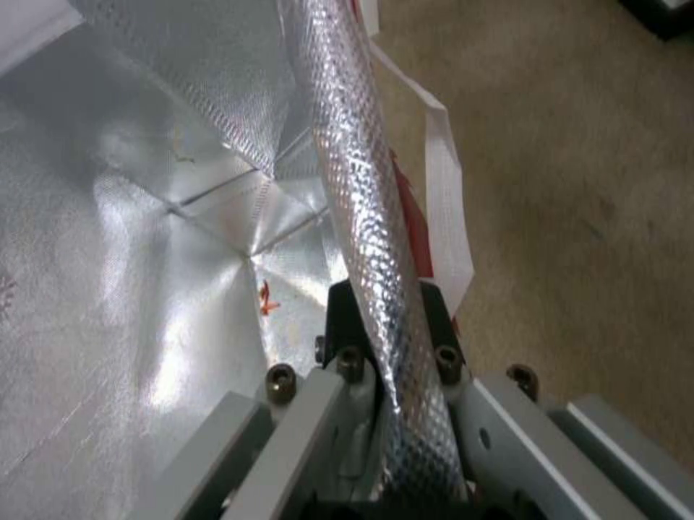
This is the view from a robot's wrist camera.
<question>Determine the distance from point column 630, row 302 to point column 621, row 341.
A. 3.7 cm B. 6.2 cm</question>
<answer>B. 6.2 cm</answer>
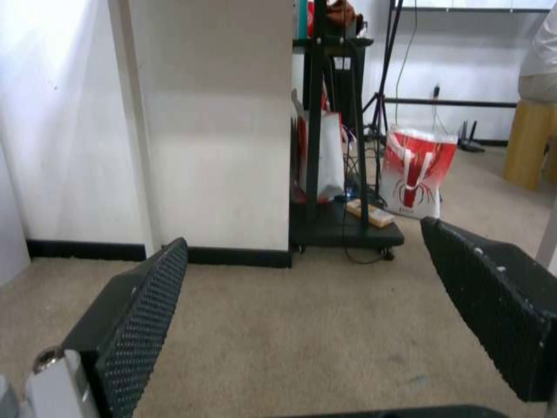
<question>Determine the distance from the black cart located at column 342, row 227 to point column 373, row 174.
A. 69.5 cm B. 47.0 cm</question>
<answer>A. 69.5 cm</answer>
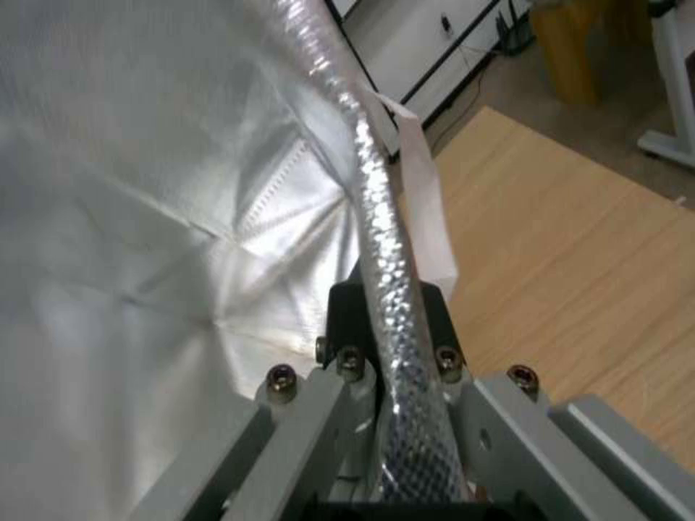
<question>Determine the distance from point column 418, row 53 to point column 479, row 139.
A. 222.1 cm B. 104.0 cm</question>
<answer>A. 222.1 cm</answer>
